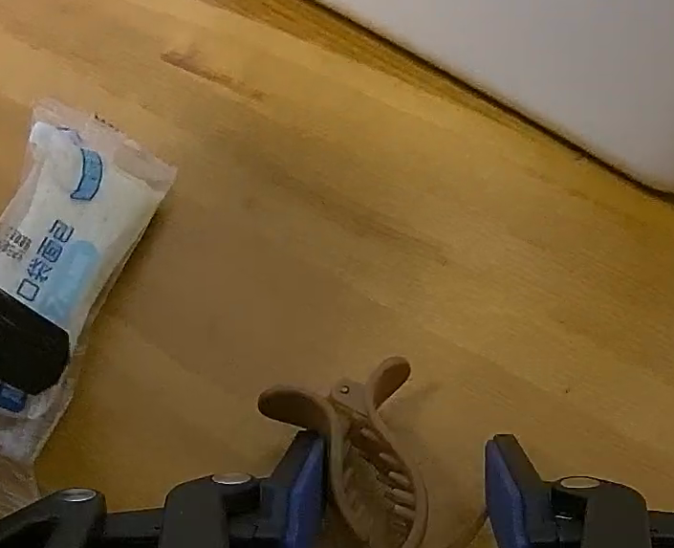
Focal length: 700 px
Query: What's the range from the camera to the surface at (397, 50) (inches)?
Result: 11.0 inches.
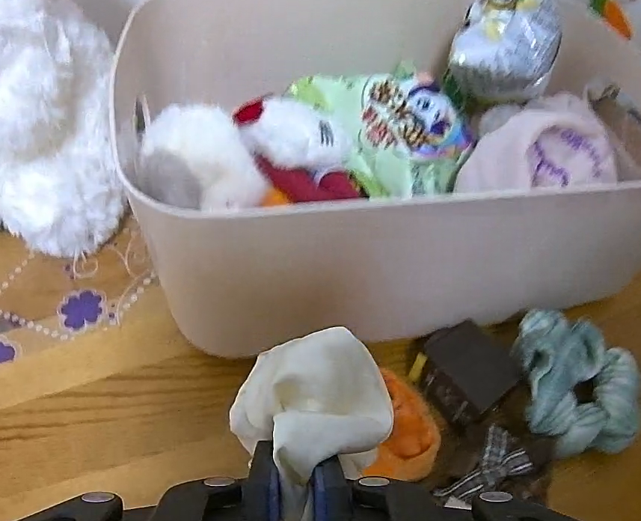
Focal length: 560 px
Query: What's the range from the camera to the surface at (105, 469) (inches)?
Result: 9.3 inches.
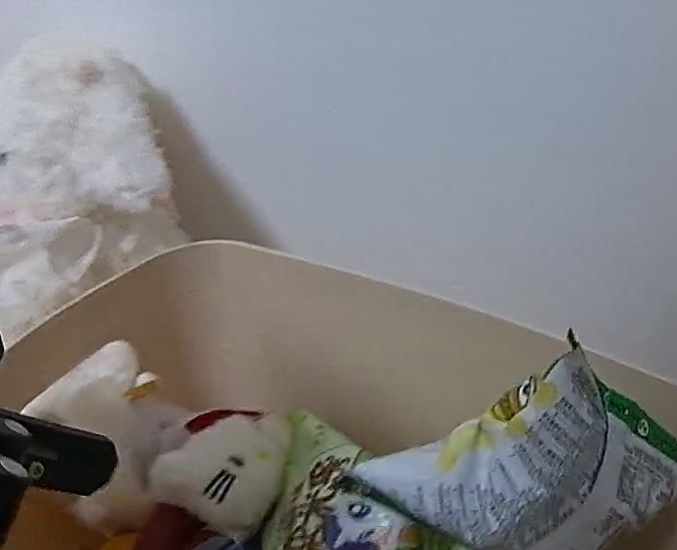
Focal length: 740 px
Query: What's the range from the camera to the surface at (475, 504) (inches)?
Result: 9.2 inches.
